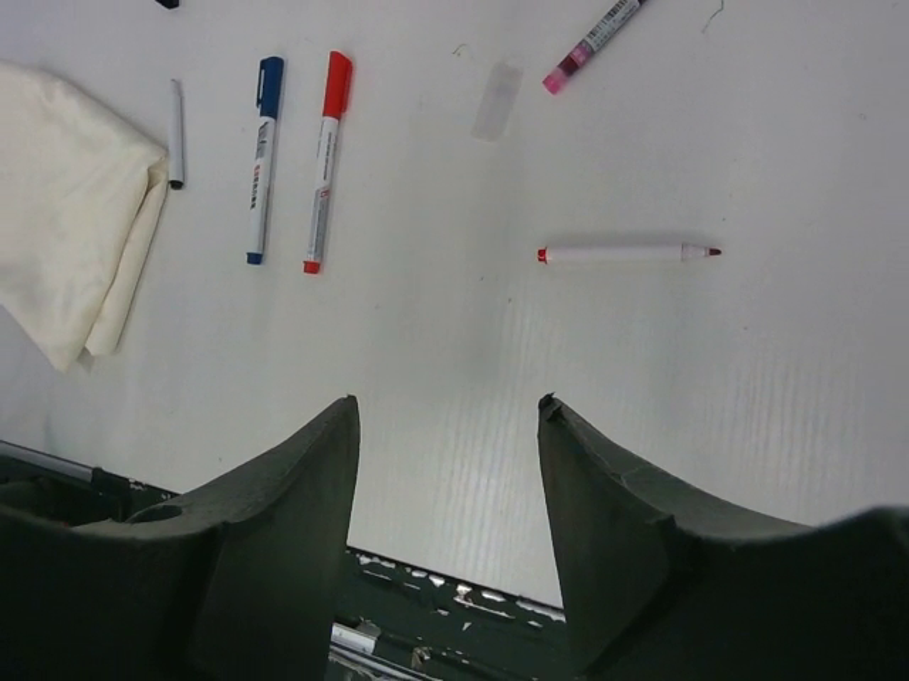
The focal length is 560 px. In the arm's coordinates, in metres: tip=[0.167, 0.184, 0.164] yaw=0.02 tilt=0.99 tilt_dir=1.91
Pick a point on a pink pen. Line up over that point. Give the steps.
Pink pen: pixel (594, 41)
Where the gripper would land: (577, 382)
Gap right in the image ~ 0.012 m
Gap up in the image ~ 0.176 m
Image right, in the arm's axes = (cos(yaw), sin(yaw)) = (cos(0.02), sin(0.02)) = (1.000, 0.020)
Image up, in the arm's axes = (-sin(yaw), cos(yaw)) = (-0.020, 1.000)
Move = gap right * image right + gap up * image up = 0.012 * (1.000, 0.020) + 0.176 * (-0.020, 1.000) = (0.008, 0.176) m
Target = tip + move = (0.167, 0.184) + (0.008, 0.176) = (0.175, 0.360) m
Length of the move = sqrt(0.008**2 + 0.176**2) = 0.176 m
Lined up already (within 0.02 m)? 0.176 >= 0.02, so no
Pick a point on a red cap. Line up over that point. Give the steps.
Red cap: pixel (338, 64)
Where the gripper would land: (577, 382)
Gap right in the image ~ -0.145 m
Gap up in the image ~ 0.197 m
Image right, in the arm's axes = (cos(yaw), sin(yaw)) = (cos(0.02), sin(0.02)) = (1.000, 0.020)
Image up, in the arm's axes = (-sin(yaw), cos(yaw)) = (-0.020, 1.000)
Move = gap right * image right + gap up * image up = -0.145 * (1.000, 0.020) + 0.197 * (-0.020, 1.000) = (-0.149, 0.194) m
Target = tip + move = (0.167, 0.184) + (-0.149, 0.194) = (0.018, 0.378) m
Length of the move = sqrt((-0.149)**2 + 0.194**2) = 0.245 m
Lined up already (within 0.02 m)? 0.245 >= 0.02, so no
